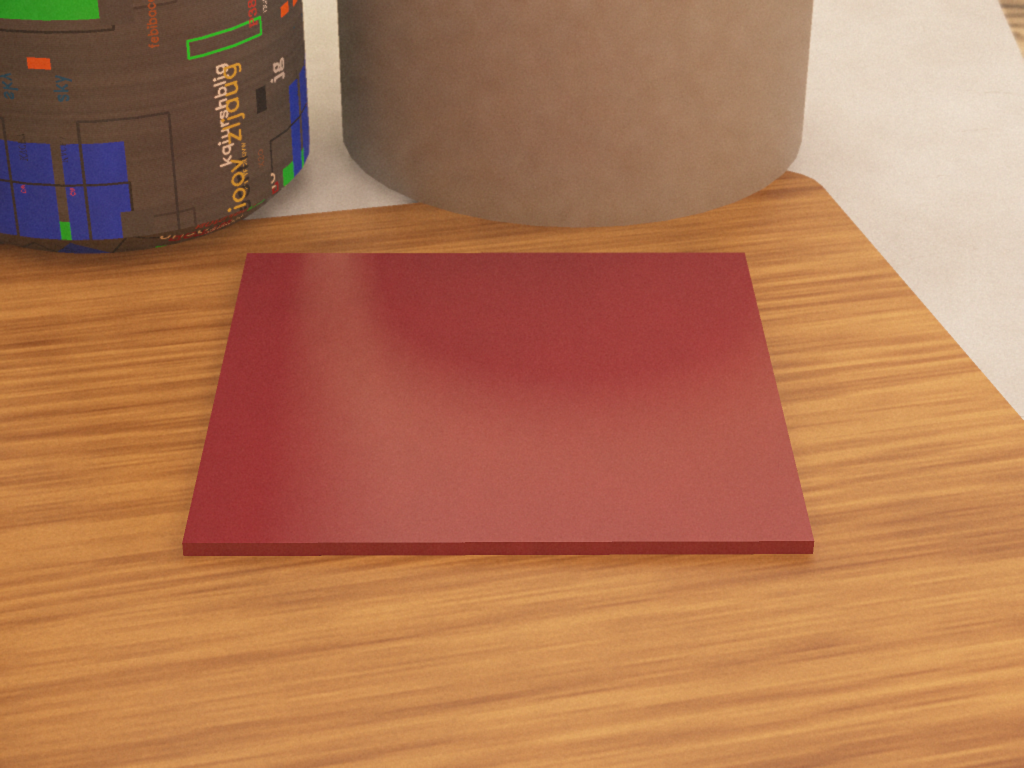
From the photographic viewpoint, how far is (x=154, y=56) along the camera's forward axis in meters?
0.364

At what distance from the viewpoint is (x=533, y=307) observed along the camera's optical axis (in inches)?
14.36

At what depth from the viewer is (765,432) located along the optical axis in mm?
328

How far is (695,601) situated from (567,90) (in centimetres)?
12.7

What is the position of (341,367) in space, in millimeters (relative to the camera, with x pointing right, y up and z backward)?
(-29, 3, -346)

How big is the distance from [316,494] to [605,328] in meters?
0.071

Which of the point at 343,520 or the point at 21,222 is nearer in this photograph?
the point at 343,520

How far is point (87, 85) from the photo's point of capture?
364 millimetres

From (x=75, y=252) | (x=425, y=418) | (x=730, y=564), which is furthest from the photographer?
(x=75, y=252)

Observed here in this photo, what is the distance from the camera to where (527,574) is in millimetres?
299

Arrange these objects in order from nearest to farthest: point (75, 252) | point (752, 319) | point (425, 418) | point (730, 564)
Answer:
point (730, 564), point (425, 418), point (752, 319), point (75, 252)

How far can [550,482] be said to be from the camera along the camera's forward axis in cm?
31.6

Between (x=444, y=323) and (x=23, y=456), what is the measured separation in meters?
0.079

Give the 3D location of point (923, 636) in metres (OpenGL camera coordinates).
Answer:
(0.059, -0.036, -0.286)

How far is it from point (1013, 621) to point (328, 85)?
232 millimetres

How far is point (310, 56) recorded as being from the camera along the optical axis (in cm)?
47.8

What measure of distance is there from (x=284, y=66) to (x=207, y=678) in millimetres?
152

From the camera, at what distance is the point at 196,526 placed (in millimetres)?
305

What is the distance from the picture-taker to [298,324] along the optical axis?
1.177 feet

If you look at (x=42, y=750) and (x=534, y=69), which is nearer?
(x=42, y=750)

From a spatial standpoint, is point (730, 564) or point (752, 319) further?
point (752, 319)

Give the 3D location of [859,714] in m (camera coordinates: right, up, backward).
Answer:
(0.047, -0.045, -0.272)
